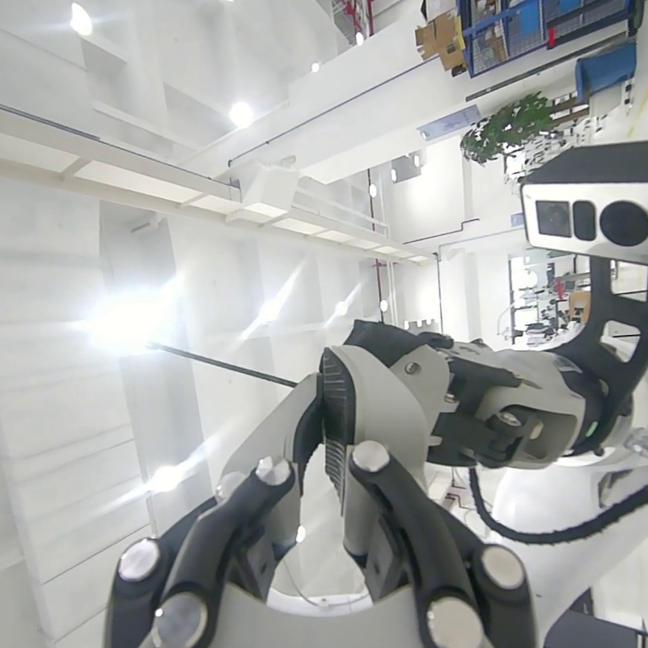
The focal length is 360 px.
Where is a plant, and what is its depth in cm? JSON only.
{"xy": [521, 120], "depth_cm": 444.6}
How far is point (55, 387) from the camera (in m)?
4.143
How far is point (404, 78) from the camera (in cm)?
456.4
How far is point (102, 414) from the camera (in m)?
4.469
